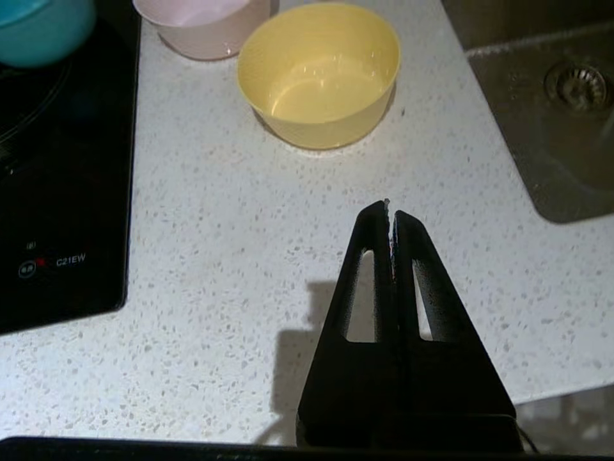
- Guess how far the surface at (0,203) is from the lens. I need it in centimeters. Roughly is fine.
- 36 cm.
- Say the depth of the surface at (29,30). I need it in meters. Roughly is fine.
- 0.39 m.
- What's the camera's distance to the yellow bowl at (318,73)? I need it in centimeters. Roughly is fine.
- 37 cm.
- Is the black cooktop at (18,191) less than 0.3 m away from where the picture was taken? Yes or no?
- No.
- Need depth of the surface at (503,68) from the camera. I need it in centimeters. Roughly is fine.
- 60 cm.
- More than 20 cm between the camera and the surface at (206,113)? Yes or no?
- Yes.
